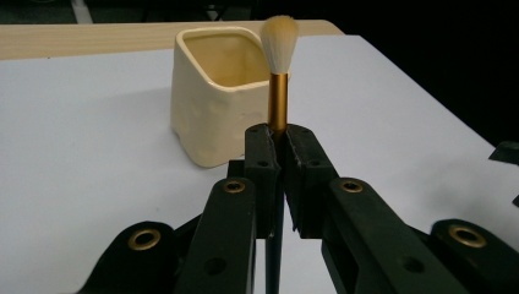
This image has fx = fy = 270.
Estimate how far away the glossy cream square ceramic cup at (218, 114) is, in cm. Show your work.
Actual span ~ 12.9 cm
Endpoints: (216, 165), (222, 28)
Span in pixels = sqrt((222 - 216)**2 + (165 - 28)**2) = 137 px
Depth = focal length * actual span / span in pixels = 270 * 12.9 / 137 = 25.4 cm
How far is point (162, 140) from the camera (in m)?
0.278
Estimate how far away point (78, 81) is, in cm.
29.6
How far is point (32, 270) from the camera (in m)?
0.180
